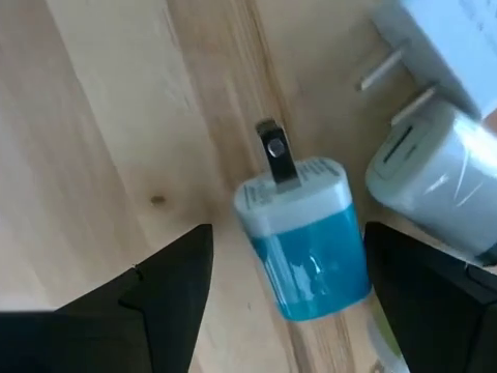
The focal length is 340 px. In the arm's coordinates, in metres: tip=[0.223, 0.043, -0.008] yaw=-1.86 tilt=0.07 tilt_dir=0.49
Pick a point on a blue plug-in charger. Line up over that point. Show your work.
Blue plug-in charger: pixel (293, 202)
Spot straight below the gripper: (297, 242)
Error right in the image: about -0.002 m
Error up in the image: about 0.022 m
Image right, in the arm's axes = (cos(yaw), sin(yaw)) = (cos(-1.86), sin(-1.86)) = (-0.285, -0.958)
Image up, in the arm's axes = (-sin(yaw), cos(yaw)) = (0.958, -0.285)
Move = error right * image right + error up * image up = -0.002 * (-0.285, -0.958) + 0.022 * (0.958, -0.285) = (0.022, -0.004) m
Goal = tip + move = (0.223, 0.043) + (0.022, -0.004) = (0.245, 0.039) m
Length of the move = sqrt(0.022^2 + (-0.004)^2) = 0.022 m
Lined up before moving (within 0.02 m)? 0.022 >= 0.02, so no
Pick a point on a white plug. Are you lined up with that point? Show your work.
White plug: pixel (475, 46)
Spot straight below the gripper: (297, 242)
Error right in the image: about 0.036 m
Error up in the image: about 0.058 m
Image right, in the arm's axes = (cos(yaw), sin(yaw)) = (cos(-1.86), sin(-1.86)) = (-0.285, -0.958)
Image up, in the arm's axes = (-sin(yaw), cos(yaw)) = (0.958, -0.285)
Move = error right * image right + error up * image up = 0.036 * (-0.285, -0.958) + 0.058 * (0.958, -0.285) = (0.045, -0.051) m
Goal = tip + move = (0.223, 0.043) + (0.045, -0.051) = (0.268, -0.008) m
Length of the move = sqrt(0.045^2 + (-0.051)^2) = 0.068 m
Lined up (within 0.02 m)? 0.068 >= 0.02, so no
